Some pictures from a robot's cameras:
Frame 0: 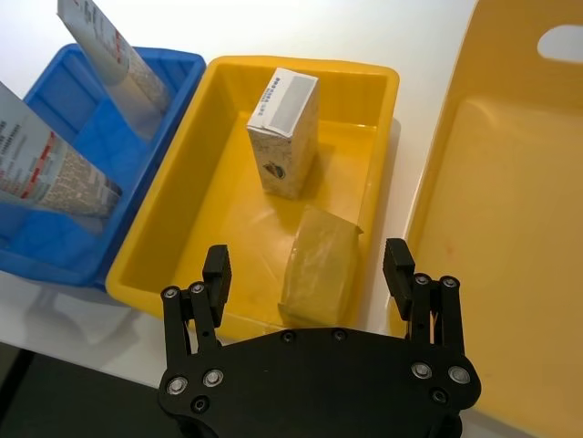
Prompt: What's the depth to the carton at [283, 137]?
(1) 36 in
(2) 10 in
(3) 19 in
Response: 2

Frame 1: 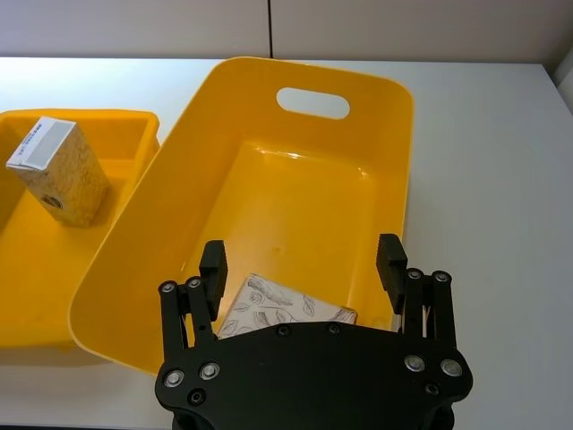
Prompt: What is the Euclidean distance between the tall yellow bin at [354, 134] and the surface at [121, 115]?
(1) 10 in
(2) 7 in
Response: 1

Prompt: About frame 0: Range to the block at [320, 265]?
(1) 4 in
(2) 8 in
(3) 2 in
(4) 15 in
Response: 2

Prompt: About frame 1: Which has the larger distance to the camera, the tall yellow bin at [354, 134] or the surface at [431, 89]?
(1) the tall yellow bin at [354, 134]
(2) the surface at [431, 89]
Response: 2

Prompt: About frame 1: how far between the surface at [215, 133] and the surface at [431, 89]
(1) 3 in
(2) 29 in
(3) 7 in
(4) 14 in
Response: 4

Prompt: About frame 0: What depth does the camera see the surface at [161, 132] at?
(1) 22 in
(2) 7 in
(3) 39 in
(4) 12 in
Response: 4

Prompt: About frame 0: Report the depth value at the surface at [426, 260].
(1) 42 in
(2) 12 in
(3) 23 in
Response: 2

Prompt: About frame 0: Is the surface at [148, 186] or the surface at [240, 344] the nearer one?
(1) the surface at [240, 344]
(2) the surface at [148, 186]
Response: 1

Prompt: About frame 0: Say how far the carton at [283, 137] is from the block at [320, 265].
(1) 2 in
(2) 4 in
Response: 2

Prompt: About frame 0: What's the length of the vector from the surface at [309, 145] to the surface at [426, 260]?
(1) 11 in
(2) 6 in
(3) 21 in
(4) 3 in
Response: 2

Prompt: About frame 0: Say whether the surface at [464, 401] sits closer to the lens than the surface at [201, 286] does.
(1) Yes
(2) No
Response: 1

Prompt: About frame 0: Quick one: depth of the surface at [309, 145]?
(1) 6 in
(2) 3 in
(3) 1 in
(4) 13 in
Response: 4

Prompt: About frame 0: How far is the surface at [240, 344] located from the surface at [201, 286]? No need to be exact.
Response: 2 in.

